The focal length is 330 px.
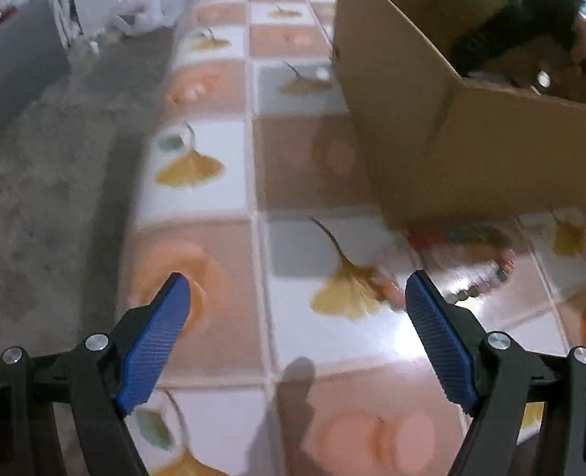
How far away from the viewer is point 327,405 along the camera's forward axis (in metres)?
0.148

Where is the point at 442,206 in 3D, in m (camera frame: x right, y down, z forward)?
(0.089, -0.017, 0.181)

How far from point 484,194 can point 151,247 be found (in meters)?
0.208

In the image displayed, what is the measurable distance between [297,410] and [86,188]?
0.899 metres

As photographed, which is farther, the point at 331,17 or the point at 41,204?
the point at 41,204

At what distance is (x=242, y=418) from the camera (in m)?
0.142

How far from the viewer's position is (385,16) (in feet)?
0.510

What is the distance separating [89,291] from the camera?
658mm

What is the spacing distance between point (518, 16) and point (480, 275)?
0.625 ft

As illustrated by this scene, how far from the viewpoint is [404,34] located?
140 millimetres

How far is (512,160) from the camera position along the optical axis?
14.9cm

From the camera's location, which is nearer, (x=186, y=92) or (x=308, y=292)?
(x=308, y=292)

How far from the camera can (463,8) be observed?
25.5 cm

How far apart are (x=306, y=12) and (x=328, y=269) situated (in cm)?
39.2

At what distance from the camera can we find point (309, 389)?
0.152 m

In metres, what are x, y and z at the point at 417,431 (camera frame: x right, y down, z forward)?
(0.063, 0.104, 0.141)

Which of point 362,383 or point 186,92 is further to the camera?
point 186,92

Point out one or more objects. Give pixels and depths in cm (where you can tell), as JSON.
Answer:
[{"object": "grey cabinet", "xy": [8, 66]}, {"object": "concrete floor", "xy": [3, 199]}, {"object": "tiled table", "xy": [211, 183], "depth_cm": 21.4}]
